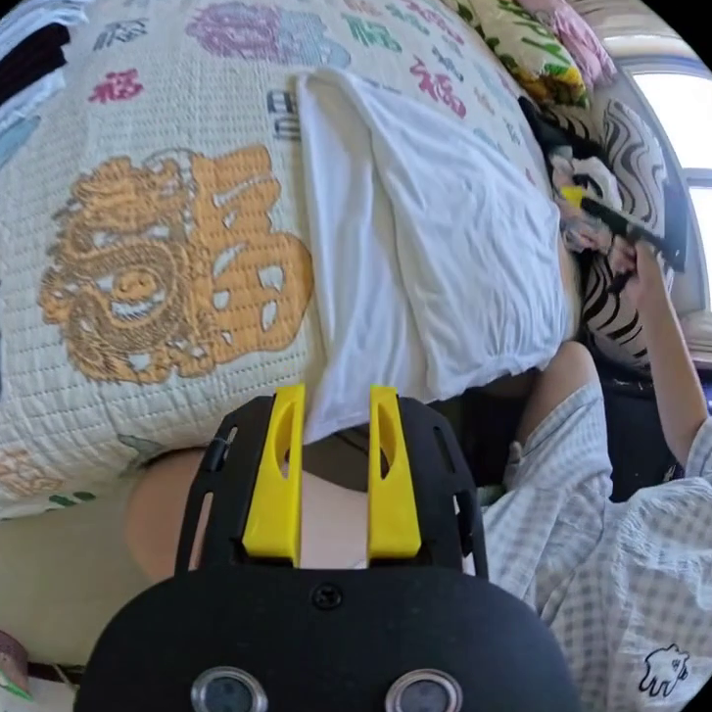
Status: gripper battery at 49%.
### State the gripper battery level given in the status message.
The gripper battery is at 49%.

### Depth of the point located at (440, 233) from the viewer? Roughly is fine.
~253 mm

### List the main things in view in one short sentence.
In view are a patterned bedspread, a white cloth, a black gripper with yellow jaws, a striped cushion, a window and a person in checked clothing.

### Which is farther away in this picture, point (207, 360) or point (255, 492)?
point (207, 360)

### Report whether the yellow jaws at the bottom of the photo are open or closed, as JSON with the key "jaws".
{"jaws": "open"}

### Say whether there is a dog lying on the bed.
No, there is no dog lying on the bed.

